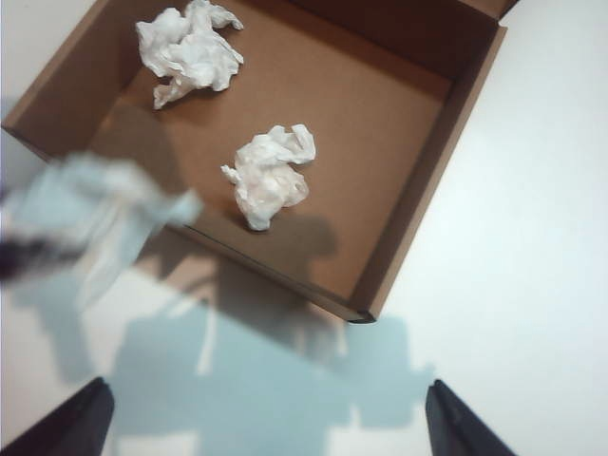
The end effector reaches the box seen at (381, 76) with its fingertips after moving 5.3 centimetres to the right, 1.4 centimetres up and 24.7 centimetres forward.
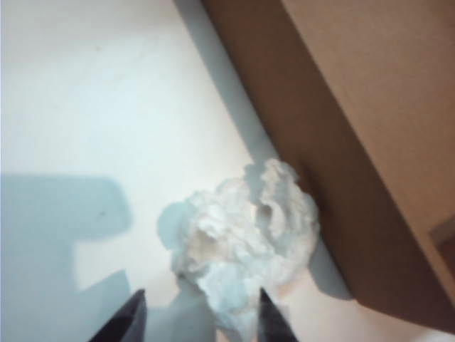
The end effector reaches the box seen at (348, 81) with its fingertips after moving 7.0 centimetres to the right, 3.7 centimetres up and 11.2 centimetres forward.
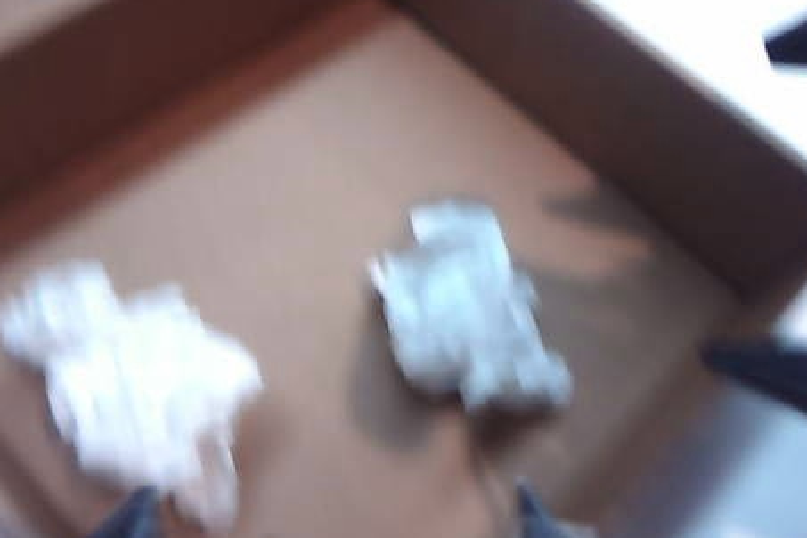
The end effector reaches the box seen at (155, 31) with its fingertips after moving 6.9 centimetres to the left, 0.5 centimetres up and 16.7 centimetres forward.
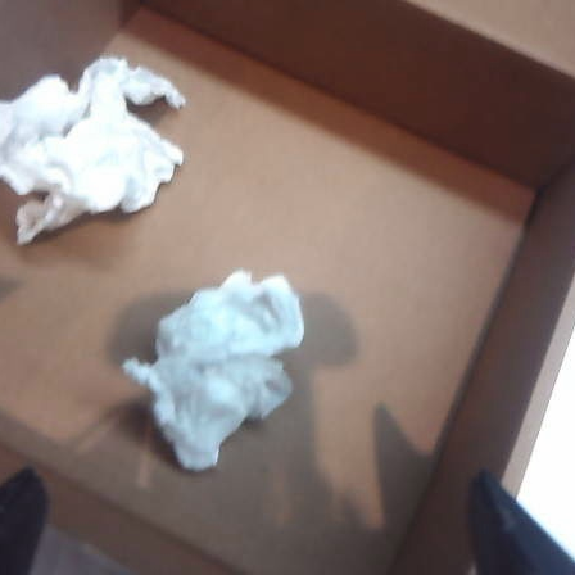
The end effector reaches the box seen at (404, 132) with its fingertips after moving 4.5 centimetres to the right, 0.1 centimetres up and 17.8 centimetres forward.
